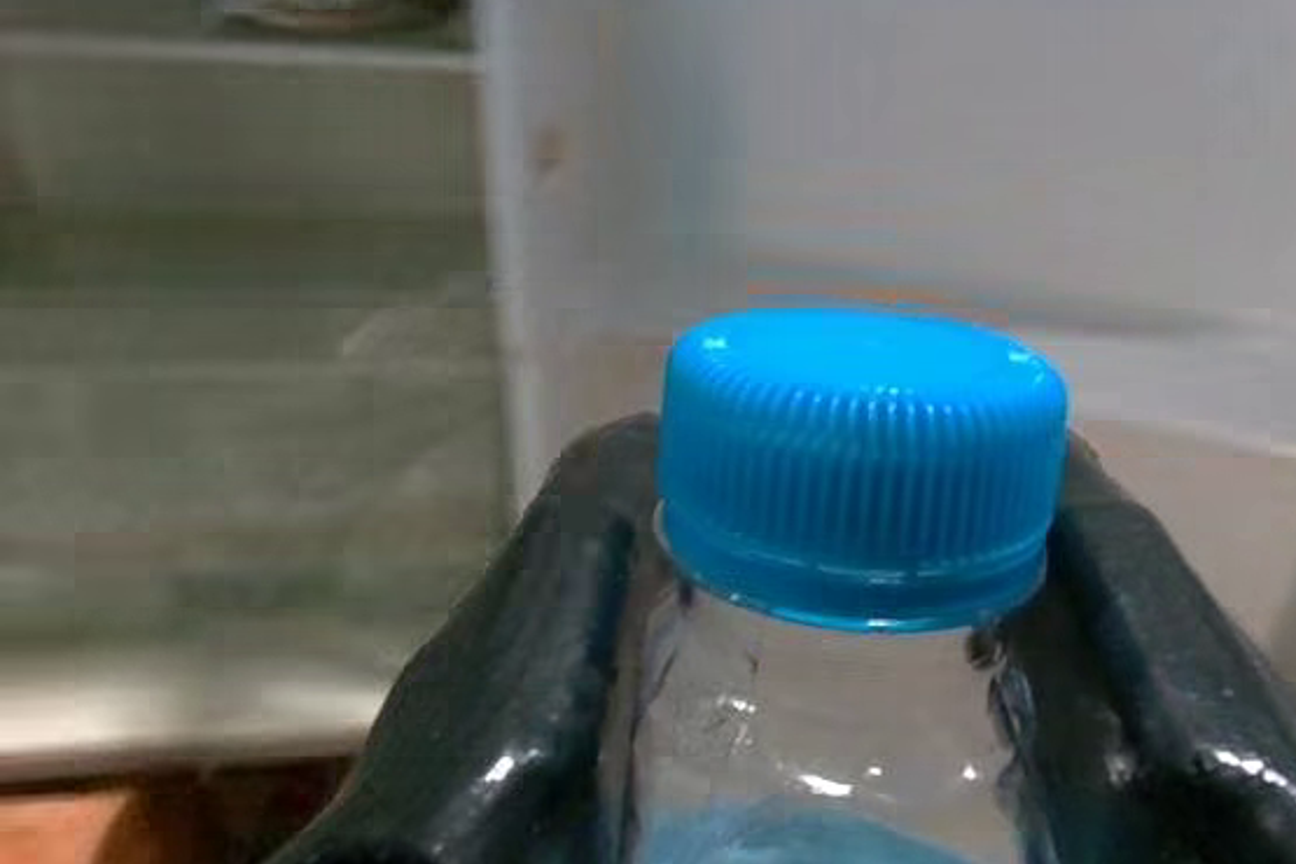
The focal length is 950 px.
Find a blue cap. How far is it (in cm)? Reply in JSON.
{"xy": [865, 461], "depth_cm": 6.1}
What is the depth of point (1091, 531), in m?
0.07
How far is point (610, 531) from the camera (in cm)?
7.0
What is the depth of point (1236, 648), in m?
0.06
